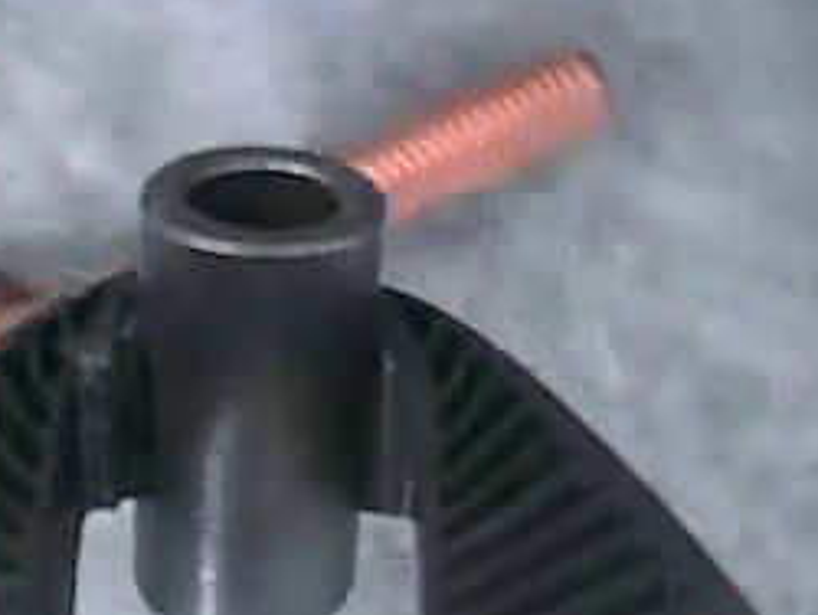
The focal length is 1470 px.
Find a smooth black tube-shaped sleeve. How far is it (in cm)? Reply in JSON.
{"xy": [260, 237], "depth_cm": 10.6}
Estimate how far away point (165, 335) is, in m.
0.111
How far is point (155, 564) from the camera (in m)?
0.119
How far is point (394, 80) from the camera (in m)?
0.148
